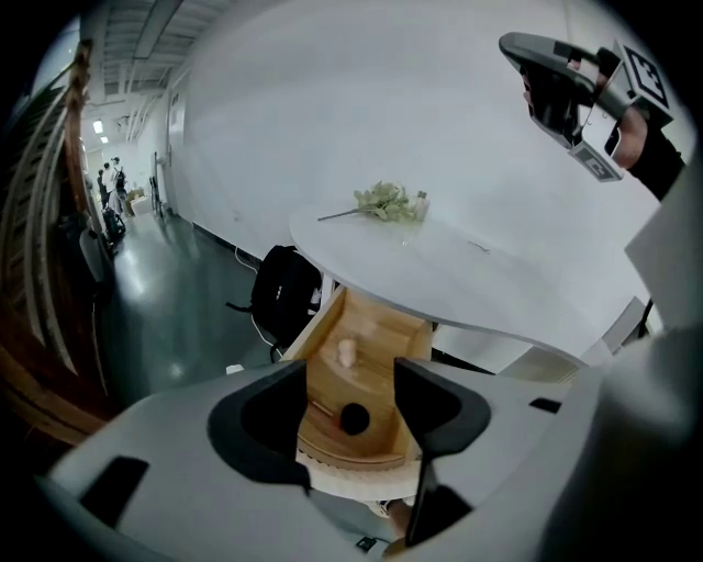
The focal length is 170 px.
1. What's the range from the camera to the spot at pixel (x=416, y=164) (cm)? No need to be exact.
55
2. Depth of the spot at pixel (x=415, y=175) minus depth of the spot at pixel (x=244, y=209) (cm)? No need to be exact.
-52
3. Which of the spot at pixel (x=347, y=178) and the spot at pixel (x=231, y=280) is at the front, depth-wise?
spot at pixel (x=347, y=178)
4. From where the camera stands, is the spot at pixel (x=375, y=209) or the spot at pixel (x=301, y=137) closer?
spot at pixel (x=375, y=209)
